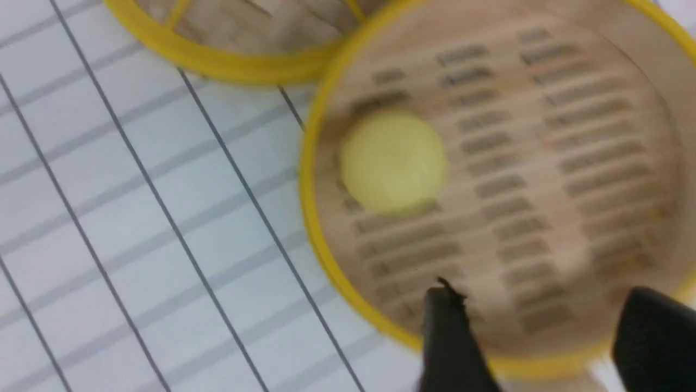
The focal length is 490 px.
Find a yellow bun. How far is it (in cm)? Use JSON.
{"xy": [392, 157], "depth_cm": 24.1}
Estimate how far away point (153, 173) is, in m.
0.291
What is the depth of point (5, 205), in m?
0.286
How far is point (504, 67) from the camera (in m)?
0.281
